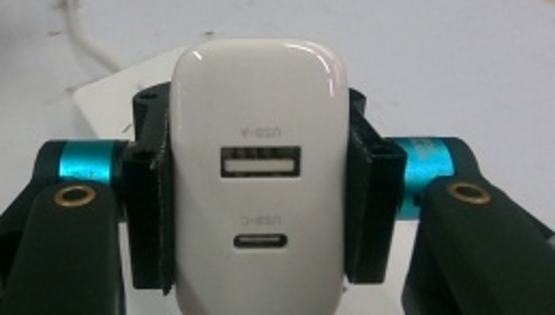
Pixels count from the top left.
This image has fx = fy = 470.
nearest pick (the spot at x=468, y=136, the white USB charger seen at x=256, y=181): The white USB charger seen at x=256, y=181.
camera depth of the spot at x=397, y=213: 9 cm.
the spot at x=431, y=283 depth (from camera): 8 cm.
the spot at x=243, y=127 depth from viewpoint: 9 cm.
